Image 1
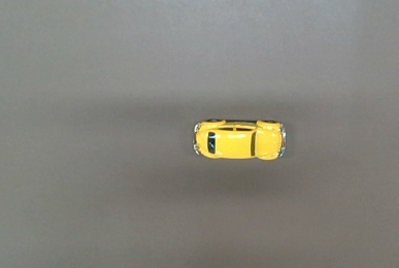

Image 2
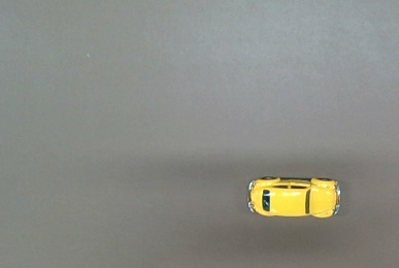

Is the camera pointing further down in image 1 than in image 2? yes
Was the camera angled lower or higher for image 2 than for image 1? higher
